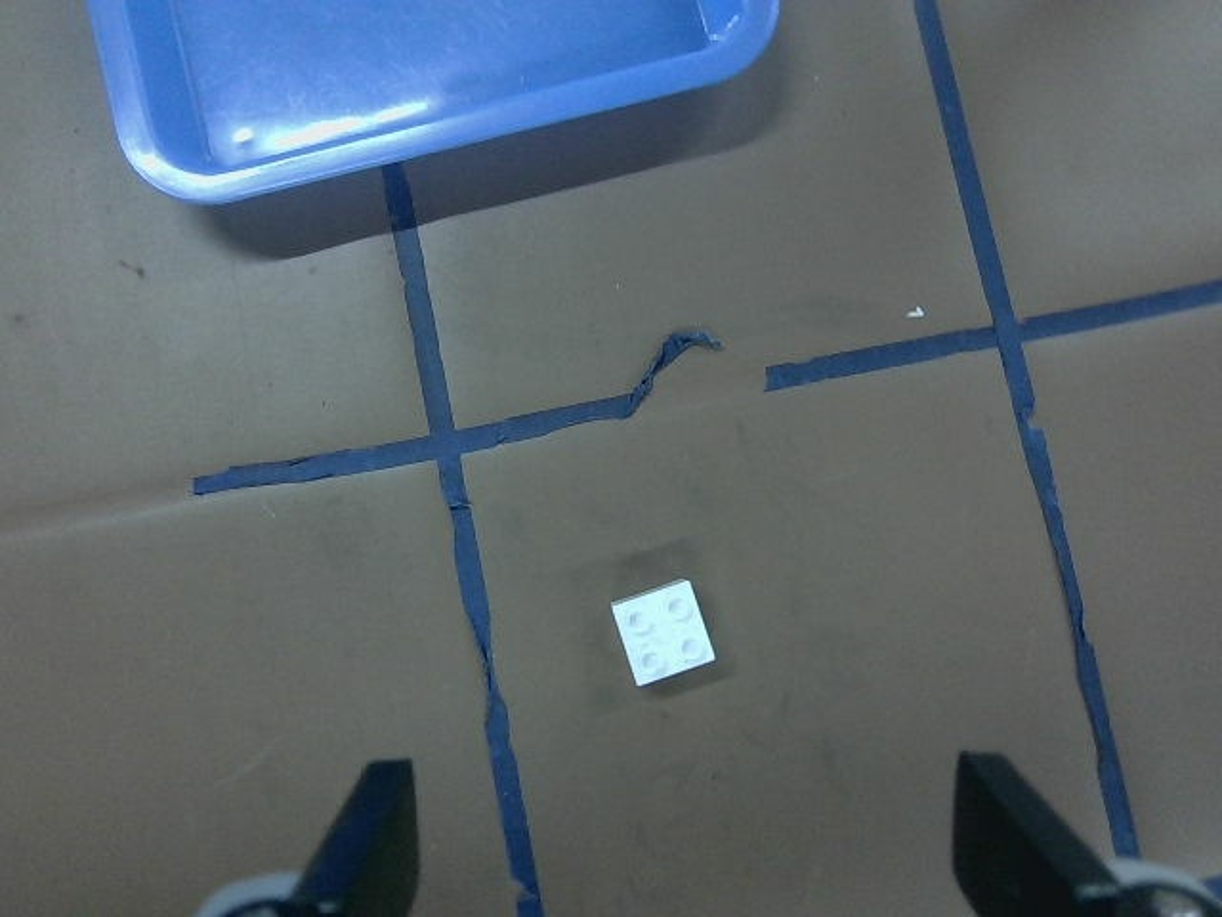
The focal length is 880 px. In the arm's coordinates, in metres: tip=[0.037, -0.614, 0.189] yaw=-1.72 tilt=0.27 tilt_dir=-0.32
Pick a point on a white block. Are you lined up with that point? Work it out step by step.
White block: at (659, 621)
Where the gripper would land: (626, 688)
Offset right in the image ≈ 0.012 m
Offset up in the image ≈ 0.026 m
Image right, in the arm's axes = (cos(yaw), sin(yaw)) = (cos(-1.72), sin(-1.72)) = (-0.149, -0.989)
Image up, in the arm's axes = (-sin(yaw), cos(yaw)) = (0.989, -0.149)
Move = offset right · image right + offset up · image up = 0.012 · (-0.149, -0.989) + 0.026 · (0.989, -0.149) = (0.024, -0.016) m
Goal = tip + move = (0.037, -0.614) + (0.024, -0.016) = (0.061, -0.630) m
Length of the move = √(0.024² + (-0.016)²) = 0.029 m
Lined up (within 0.02 m)? 0.029 ≥ 0.02, so no
